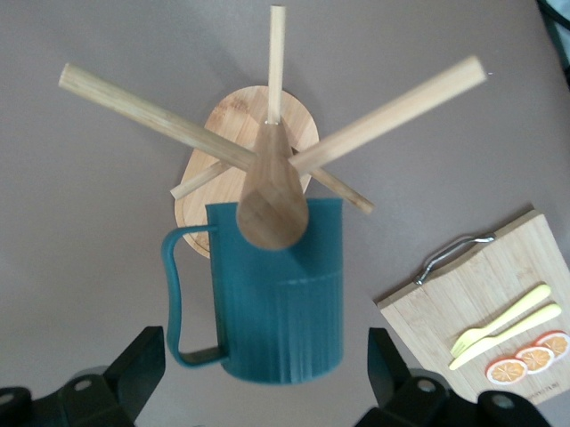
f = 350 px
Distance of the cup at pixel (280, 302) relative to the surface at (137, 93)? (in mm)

310 mm

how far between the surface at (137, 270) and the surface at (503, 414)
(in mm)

439 mm

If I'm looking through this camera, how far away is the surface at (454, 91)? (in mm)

114 mm

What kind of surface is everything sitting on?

A plain grey surface

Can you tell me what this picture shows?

A robot gripper's camera looks down at a teal mug beside a wooden stand with pegs sticking out, with a wooden board decorated with cutlery and citrus slices off to the right.

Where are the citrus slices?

On the rectangular wooden board

